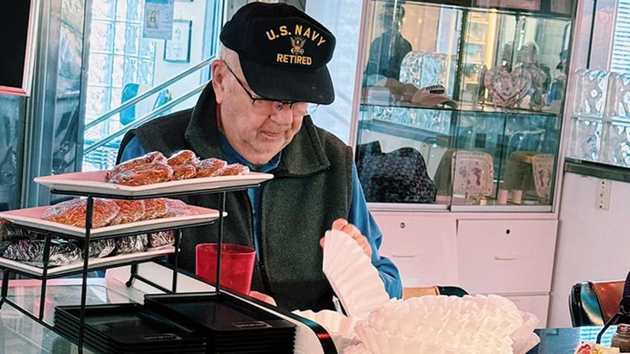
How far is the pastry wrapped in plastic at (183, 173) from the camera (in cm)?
130.4
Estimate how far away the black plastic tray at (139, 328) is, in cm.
125.8
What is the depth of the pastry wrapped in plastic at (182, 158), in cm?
139.0
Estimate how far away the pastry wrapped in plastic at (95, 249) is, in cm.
136.0
